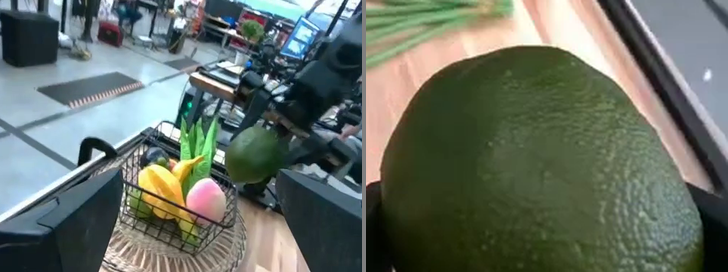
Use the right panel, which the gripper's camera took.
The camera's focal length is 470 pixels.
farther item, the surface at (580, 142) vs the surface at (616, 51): The surface at (616, 51)
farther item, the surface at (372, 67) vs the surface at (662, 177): The surface at (372, 67)
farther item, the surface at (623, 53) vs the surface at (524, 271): The surface at (623, 53)
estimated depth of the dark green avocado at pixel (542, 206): 73 millimetres
